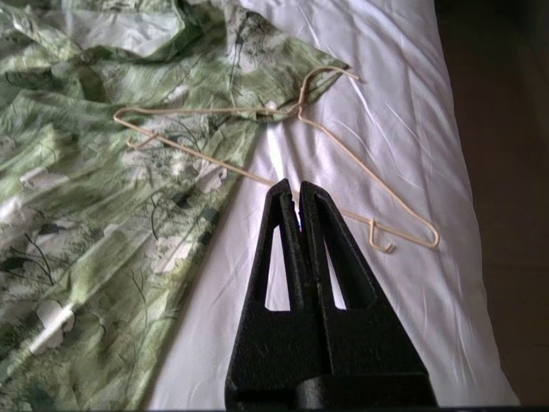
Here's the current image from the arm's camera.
- So which is further, point (169, 319) or point (345, 179)? Reply in plain English.
- Point (345, 179).
- Which is the closer of the two, point (409, 291) or point (512, 12)? Reply in plain English.
- Point (409, 291), I think.
- What's the depth to point (489, 334)? (Unit: centimeters) Reply in plain English.
- That's 36.6 cm.
- More than 60 cm between the camera and point (505, 142)?
- yep
- For this image, determine the depth of point (46, 185). (Unit: centimeters) Reply in plain English.
- 39.6 cm from the camera.
- Measure the straight-line distance from point (505, 142) to point (512, 12). (Unit: centimeters) Reply in plain English.
- Estimated: 65.9 cm.
